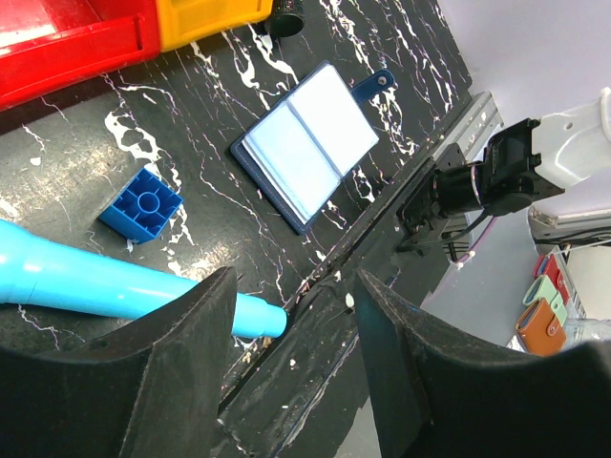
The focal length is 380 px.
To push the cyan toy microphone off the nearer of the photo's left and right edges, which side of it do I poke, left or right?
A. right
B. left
A
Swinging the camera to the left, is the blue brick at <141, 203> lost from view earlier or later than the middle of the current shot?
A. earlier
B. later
B
